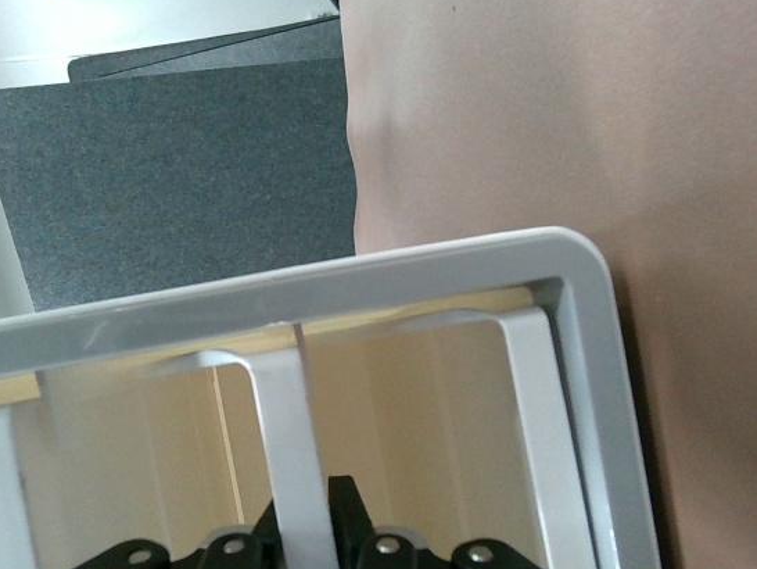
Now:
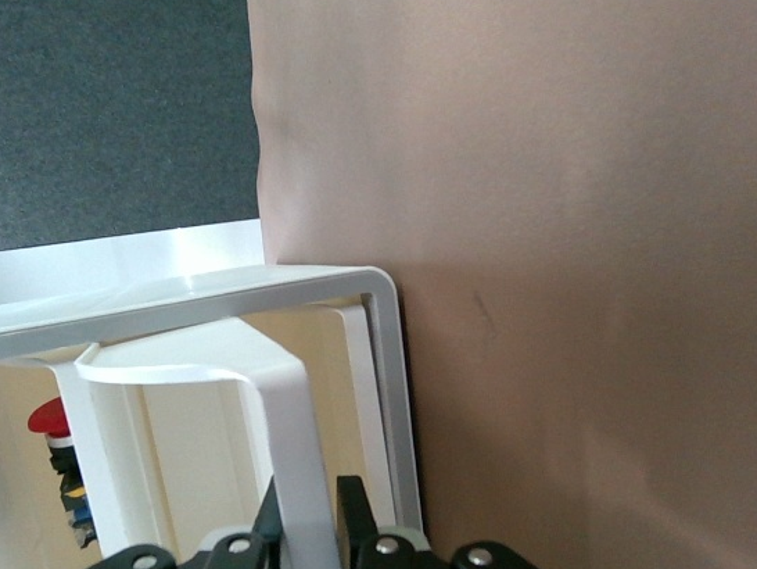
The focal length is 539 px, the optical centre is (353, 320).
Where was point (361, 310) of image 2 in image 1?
[538, 315]
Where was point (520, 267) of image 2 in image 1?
out of view
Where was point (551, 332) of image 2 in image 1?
out of view
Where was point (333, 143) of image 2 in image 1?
[460, 98]
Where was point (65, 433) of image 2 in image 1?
hidden
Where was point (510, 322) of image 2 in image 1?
out of view
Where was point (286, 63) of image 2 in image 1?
[386, 46]
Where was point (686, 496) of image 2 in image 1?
out of view
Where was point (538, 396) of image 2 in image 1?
out of view
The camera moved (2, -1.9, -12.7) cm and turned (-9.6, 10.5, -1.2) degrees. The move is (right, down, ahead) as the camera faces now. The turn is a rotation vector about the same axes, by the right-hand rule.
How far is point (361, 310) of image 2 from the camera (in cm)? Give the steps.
In image 1: (538, 315)
Lens distortion: small
Without the rotation = (538, 315) rotated by (9.6, -10.5, 1.2) degrees = (436, 228)
Parallax in y = 228 - 310 = -82 px
Pixels from centre = 228 - 320 = -92 px
Depth = (focal length * move down - pixels from centre * move ahead) / parallax = (539 * (-1.9) - (-92) * (-12.7)) / (-82) = (-1024.1 - 1168.4) / (-82) = -2192.5 / (-82) = 26.7 cm
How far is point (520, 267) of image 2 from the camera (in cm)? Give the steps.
In image 1: out of view, so can't triangulate
Depth ≈ 17.2 cm
